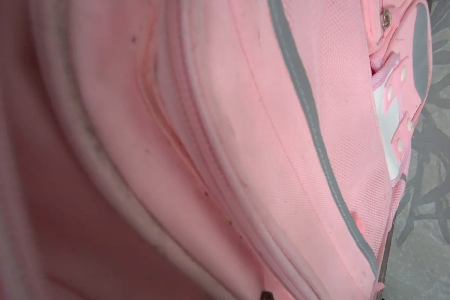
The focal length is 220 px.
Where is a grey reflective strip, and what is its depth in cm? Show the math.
Location: (419, 48)
Edges: (419, 3), (421, 99)
Apparent span = √((421 - 419)² + (99 - 3)²) = 96 px
Real span ≈ 8.5 cm
Distance = focal length × real span / apparent span = 220 × 8.5 / 96 = 19.5 cm
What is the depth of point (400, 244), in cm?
56.9
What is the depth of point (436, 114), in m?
0.520
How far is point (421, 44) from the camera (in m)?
0.197
